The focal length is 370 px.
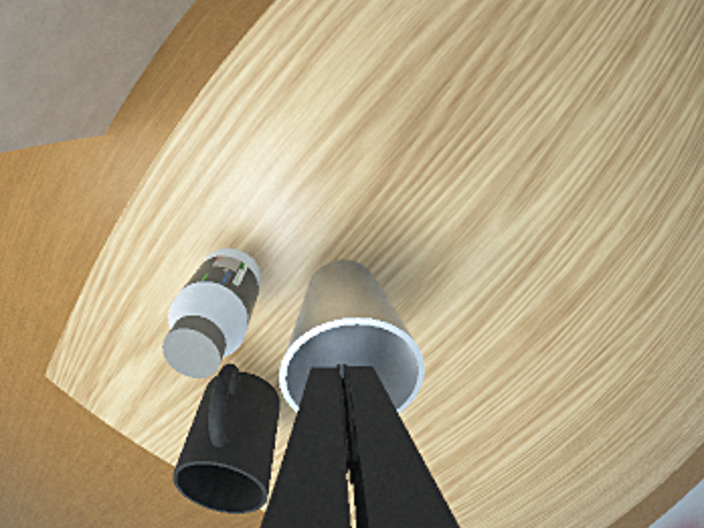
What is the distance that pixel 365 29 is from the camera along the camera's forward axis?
19.6 centimetres

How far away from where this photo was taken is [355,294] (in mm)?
188

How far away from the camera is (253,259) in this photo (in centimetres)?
24.6

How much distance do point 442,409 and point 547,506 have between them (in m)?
0.33

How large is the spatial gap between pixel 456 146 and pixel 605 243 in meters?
0.16

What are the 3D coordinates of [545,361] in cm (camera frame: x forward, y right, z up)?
(30.3, 17.7, -8.8)

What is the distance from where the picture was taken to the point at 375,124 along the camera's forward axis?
21.9 cm

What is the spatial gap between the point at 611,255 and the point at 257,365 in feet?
1.01

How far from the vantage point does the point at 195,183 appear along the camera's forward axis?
0.731 ft

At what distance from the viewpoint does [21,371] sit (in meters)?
1.04

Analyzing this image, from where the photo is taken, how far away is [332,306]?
0.17 m

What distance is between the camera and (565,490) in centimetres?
41.0

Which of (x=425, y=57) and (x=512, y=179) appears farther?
(x=512, y=179)

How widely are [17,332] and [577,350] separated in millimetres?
1590

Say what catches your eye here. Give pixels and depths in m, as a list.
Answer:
- mug [235,450]: 0.209 m
- bottle [211,312]: 0.176 m
- cup [353,340]: 0.245 m

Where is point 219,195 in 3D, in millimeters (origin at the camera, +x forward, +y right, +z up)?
(227, -85, 44)
